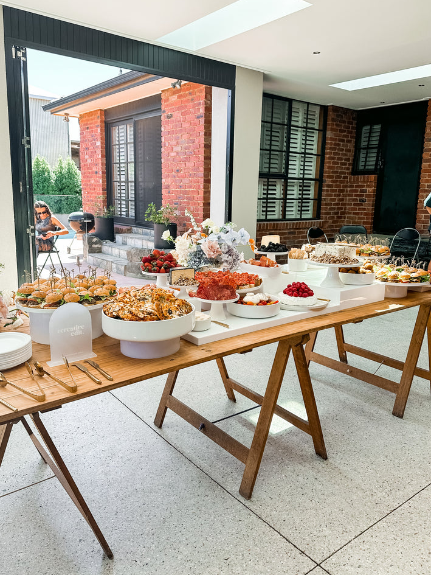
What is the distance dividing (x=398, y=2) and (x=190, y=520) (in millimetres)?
3835

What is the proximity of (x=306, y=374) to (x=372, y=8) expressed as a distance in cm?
311

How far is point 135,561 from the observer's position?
1.54 m

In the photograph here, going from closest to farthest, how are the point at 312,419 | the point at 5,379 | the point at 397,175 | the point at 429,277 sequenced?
1. the point at 5,379
2. the point at 312,419
3. the point at 429,277
4. the point at 397,175

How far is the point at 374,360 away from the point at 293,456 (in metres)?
1.14

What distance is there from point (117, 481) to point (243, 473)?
1.86 feet

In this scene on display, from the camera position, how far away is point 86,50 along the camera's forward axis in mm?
3978

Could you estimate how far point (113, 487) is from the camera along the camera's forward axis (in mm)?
1922

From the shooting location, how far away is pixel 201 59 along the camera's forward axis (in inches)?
189

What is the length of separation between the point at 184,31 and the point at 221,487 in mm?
4328

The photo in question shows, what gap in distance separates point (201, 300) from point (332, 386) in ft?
5.11

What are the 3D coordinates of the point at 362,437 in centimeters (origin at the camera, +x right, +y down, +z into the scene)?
(79, 81, 239)

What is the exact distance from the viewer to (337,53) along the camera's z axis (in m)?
4.63

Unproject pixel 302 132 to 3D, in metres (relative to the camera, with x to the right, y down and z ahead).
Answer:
(1.43, -2.55, 7.20)

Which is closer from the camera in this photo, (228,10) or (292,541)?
(292,541)

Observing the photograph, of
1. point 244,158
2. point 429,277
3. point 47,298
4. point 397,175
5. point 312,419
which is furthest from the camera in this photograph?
point 397,175

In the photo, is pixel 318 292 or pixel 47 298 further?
pixel 318 292

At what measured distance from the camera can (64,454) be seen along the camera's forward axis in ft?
6.98

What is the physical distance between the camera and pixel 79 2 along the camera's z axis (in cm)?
344

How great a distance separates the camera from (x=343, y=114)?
757cm

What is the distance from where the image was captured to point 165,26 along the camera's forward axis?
12.9ft

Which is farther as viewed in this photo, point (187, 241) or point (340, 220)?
point (340, 220)

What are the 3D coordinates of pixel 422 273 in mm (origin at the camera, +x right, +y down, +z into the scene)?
(1234, -84, 2625)
